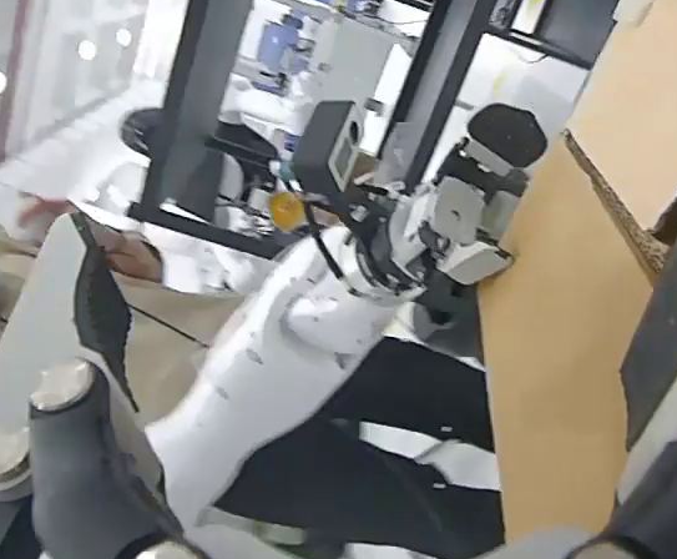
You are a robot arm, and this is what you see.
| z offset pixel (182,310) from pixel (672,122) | 0.83 m |
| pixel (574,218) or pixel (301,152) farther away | pixel (301,152) |
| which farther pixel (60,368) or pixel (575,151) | pixel (575,151) |
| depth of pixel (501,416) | 0.31 m |
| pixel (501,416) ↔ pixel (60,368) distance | 0.26 m |
